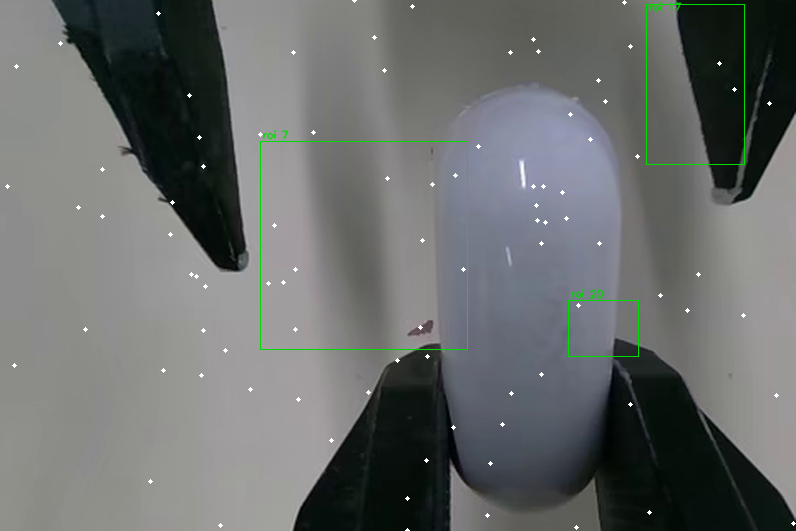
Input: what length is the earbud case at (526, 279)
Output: 0.049 m.
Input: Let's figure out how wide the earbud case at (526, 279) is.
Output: 0.020 m.
